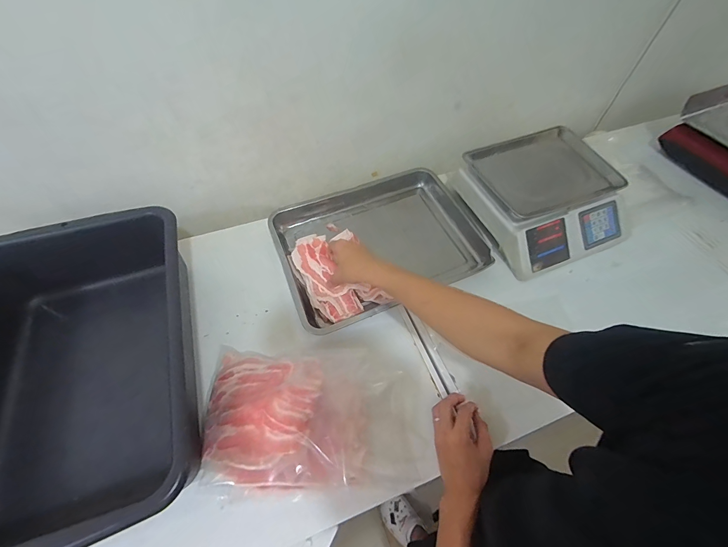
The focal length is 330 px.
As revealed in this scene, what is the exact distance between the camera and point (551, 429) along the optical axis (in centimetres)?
69.9

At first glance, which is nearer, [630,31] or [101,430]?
[101,430]

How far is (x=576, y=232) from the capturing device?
0.756 meters

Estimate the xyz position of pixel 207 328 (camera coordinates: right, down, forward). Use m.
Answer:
(-0.312, 0.110, 0.666)

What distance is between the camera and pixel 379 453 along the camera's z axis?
1.779ft

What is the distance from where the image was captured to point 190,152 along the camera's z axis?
2.383 feet

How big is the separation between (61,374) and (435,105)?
1011 millimetres

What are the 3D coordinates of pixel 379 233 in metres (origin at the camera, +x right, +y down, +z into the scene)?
(0.040, -0.099, 0.832)

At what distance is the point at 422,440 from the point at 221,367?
1.249 feet

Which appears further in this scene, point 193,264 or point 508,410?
point 193,264

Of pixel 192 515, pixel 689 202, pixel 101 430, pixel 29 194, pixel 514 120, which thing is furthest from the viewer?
pixel 514 120

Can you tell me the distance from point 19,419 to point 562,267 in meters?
1.054

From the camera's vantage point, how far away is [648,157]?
940 millimetres

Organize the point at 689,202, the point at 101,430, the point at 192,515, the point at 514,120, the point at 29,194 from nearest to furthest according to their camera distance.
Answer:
1. the point at 192,515
2. the point at 101,430
3. the point at 29,194
4. the point at 689,202
5. the point at 514,120

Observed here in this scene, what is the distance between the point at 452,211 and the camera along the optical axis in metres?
0.814

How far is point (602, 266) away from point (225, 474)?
844 mm

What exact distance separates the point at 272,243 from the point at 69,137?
16.96 inches

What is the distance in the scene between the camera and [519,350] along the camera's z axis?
43.6cm

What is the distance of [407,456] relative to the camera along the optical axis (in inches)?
21.92

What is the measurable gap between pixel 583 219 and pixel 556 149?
0.185 meters

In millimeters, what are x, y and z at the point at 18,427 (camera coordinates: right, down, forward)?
(-561, 250, 541)

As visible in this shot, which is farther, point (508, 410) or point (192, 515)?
point (508, 410)

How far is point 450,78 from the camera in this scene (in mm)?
832
